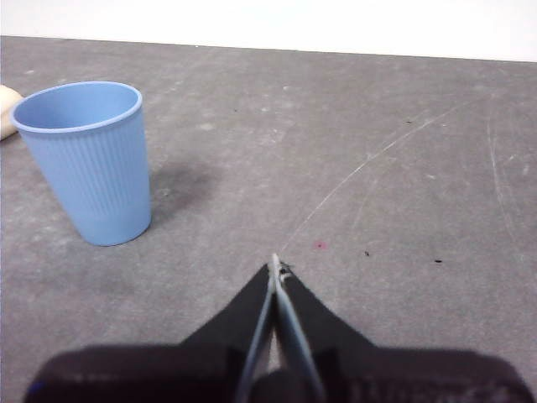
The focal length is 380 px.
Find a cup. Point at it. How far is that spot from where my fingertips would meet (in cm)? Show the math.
Where the fingertips would meet: pixel (274, 273), depth ≈ 13.4 cm
Cup: pixel (80, 129), depth ≈ 22.9 cm
Ahead = object depth - fingertip depth = 22.9 - 13.4 = 9.5 cm
Right of the fingertips ≈ -11.7 cm
Down from the fingertips ≈ -6.8 cm
Distance = sqrt(ahead^2 + right^2 + down^2) = sqrt(9.5^2 + (-11.7)^2 + (-6.8)^2) = 16.5 cm
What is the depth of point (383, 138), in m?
0.438
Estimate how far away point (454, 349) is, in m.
0.230
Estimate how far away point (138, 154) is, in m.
0.271
